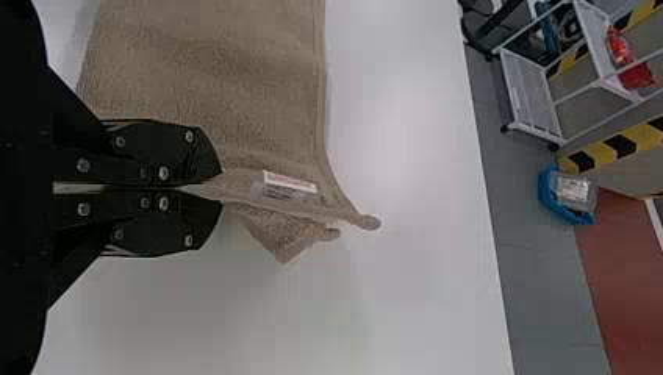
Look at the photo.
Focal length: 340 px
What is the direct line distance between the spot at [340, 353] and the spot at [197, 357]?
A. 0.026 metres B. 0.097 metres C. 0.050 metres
B
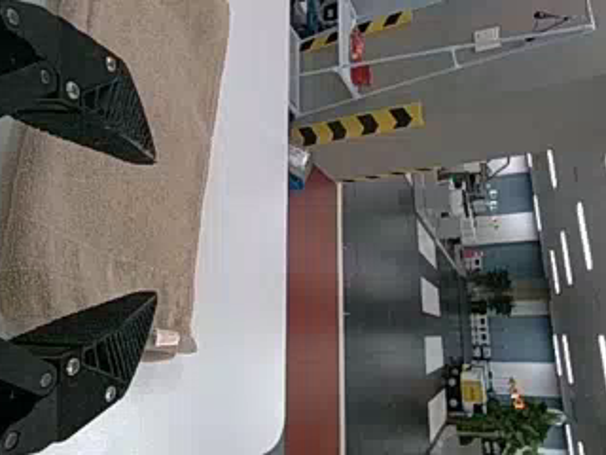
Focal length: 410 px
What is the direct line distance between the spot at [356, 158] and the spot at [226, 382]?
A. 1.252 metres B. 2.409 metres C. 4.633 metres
B
